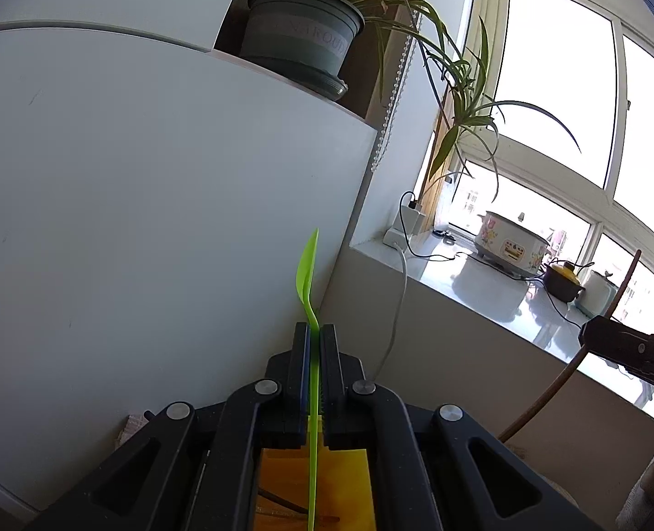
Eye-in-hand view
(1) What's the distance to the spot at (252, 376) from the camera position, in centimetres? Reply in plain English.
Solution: As far as I can tell, the spot at (252, 376) is 42.7 cm from the camera.
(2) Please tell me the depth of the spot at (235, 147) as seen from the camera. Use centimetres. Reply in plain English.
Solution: The camera sees the spot at (235, 147) at a depth of 21.2 cm.
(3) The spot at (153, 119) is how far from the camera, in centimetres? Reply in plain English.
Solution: The distance between the lens and the spot at (153, 119) is 14.1 cm.
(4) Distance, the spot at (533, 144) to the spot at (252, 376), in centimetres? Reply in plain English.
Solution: The distance separating the spot at (533, 144) and the spot at (252, 376) is roughly 119.7 cm.
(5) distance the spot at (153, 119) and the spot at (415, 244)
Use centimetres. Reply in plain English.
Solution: A string stretched from the spot at (153, 119) to the spot at (415, 244) would measure 60.1 cm.
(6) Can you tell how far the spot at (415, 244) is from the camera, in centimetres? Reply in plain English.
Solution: From the viewpoint of this photo, the spot at (415, 244) is 64.6 cm away.
